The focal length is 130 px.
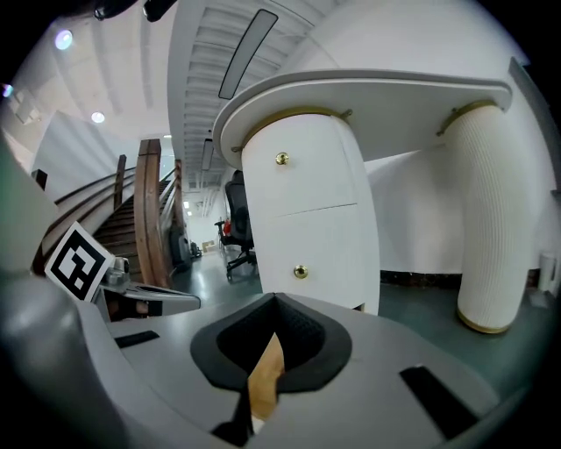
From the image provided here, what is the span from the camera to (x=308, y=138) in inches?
9.63

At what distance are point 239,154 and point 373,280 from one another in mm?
529

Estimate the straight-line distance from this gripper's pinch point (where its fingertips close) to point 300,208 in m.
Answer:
0.170

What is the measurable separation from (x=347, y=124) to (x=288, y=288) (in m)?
0.432

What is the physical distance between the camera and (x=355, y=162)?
26.2 centimetres

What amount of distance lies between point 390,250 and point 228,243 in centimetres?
146.4

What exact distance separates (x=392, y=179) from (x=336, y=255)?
69.9 centimetres

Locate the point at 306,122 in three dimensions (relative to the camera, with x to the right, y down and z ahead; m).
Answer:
(0.057, -0.232, 0.247)

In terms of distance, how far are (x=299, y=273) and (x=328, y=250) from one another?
0.224 ft

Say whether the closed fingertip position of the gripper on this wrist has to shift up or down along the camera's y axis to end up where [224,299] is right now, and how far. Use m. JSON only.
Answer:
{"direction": "down", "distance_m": 0.503}

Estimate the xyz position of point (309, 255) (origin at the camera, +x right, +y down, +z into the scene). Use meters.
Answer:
(0.054, 0.055, 0.239)

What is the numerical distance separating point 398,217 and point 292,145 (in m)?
0.709

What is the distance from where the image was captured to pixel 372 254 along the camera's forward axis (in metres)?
0.258

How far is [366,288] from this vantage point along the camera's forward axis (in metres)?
0.247

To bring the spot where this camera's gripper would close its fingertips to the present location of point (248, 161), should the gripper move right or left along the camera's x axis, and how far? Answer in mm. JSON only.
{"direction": "left", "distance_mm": 77}

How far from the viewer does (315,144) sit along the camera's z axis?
244 millimetres

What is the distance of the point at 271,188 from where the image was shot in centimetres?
27.2

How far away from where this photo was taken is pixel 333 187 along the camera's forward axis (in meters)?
0.241

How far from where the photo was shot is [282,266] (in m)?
0.268

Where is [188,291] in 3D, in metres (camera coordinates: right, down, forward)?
(-0.887, 0.626, 1.036)

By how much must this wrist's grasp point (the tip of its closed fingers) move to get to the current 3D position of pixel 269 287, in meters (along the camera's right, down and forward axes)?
(-0.020, 0.096, 0.198)

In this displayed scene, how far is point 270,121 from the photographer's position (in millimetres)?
266
